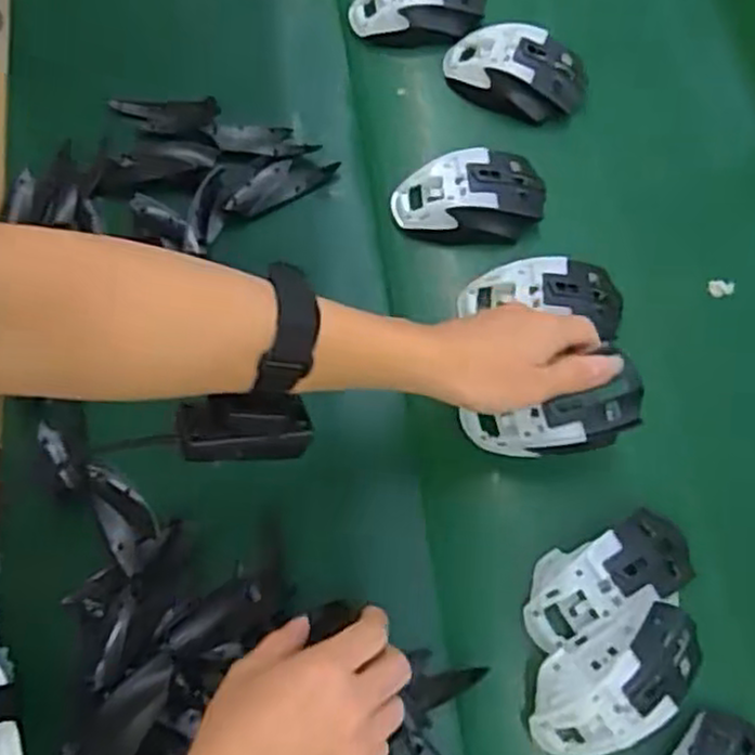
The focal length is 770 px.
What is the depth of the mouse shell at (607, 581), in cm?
49.7
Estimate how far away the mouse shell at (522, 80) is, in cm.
64.7
